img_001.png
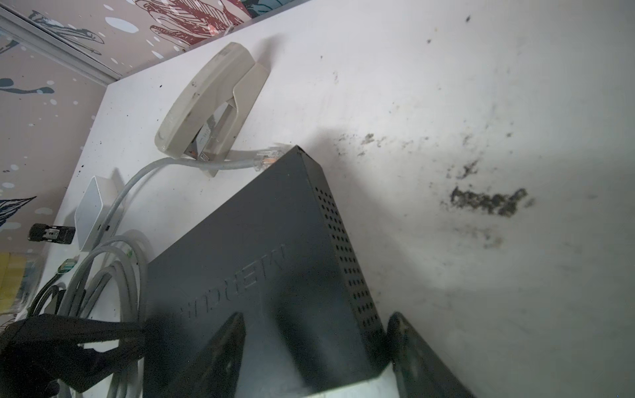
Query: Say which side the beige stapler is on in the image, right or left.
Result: left
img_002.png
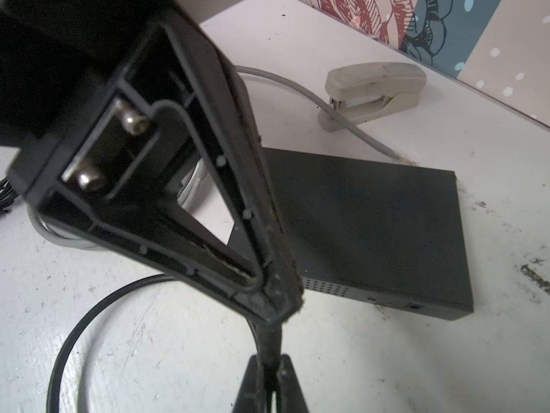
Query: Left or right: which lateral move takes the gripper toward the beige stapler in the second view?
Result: right
